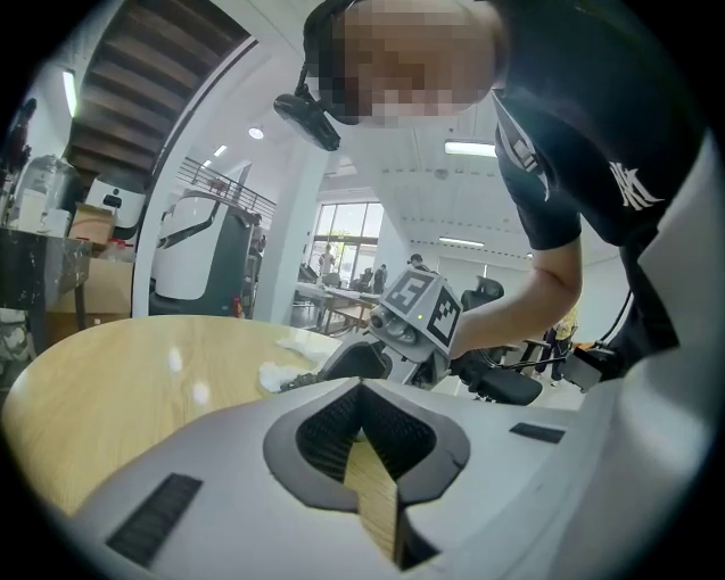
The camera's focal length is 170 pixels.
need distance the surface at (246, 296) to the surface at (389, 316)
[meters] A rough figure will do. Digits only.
1.8
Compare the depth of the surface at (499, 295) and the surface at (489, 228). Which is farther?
surface at (489, 228)
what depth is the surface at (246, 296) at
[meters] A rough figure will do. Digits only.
1.6
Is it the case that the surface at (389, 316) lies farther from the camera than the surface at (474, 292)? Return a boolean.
false
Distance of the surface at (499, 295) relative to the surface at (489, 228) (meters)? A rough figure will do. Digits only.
3.3
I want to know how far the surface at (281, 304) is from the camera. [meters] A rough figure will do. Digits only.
1.2
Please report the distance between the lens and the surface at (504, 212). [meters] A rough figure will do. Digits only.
2.6
